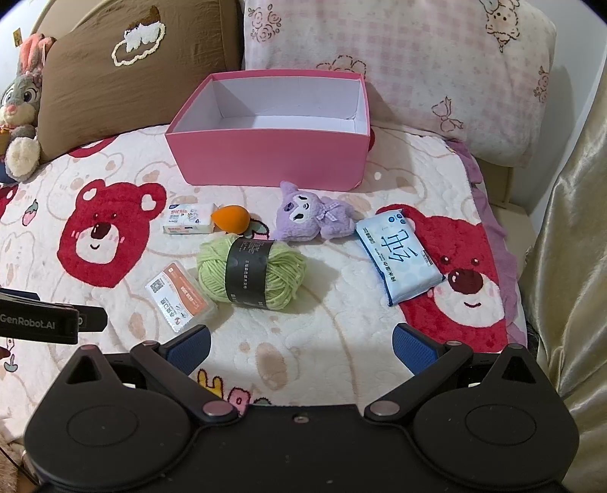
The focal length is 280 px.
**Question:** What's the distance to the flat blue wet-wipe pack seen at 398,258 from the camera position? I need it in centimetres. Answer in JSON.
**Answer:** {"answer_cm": 33.8}

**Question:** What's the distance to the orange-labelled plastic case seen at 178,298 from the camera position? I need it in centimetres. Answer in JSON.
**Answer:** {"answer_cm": 30.7}

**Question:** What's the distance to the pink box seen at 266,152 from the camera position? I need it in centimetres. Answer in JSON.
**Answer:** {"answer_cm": 36.0}

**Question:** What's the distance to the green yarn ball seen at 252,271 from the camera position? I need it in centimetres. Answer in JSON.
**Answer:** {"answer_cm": 28.0}

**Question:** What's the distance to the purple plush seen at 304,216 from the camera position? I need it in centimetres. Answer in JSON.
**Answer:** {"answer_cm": 35.4}

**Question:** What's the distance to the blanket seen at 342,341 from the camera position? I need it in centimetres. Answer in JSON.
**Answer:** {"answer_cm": 30.5}

